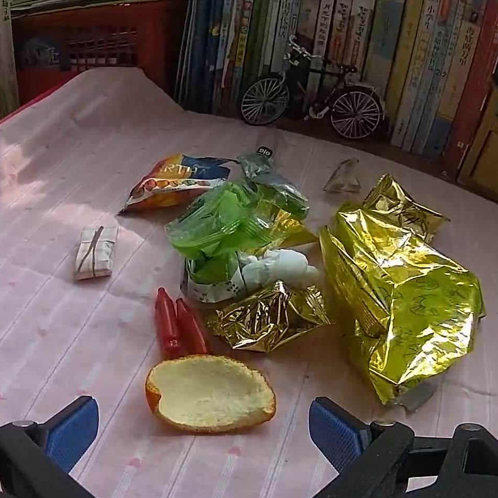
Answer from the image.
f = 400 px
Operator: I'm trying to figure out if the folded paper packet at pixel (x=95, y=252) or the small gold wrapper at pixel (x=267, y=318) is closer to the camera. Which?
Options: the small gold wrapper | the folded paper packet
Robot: the small gold wrapper
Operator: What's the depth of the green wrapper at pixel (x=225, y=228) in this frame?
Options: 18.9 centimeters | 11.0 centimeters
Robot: 18.9 centimeters
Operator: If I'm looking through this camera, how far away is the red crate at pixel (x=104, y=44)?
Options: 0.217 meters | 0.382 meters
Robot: 0.382 meters
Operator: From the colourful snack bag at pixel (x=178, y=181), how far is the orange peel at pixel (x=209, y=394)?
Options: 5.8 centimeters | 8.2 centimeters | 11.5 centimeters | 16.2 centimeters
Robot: 16.2 centimeters
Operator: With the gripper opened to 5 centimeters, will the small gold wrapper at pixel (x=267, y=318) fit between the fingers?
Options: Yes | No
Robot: Yes
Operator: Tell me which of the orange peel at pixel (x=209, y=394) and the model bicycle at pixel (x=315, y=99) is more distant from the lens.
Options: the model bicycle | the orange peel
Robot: the model bicycle
